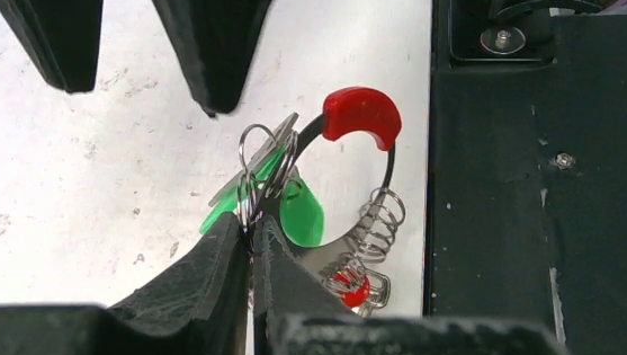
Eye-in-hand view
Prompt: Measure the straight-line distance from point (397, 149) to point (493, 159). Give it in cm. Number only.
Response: 6.0

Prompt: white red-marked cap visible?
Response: No

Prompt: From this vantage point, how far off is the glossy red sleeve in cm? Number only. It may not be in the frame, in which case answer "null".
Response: 17.6

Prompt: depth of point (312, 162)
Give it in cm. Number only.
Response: 33.8

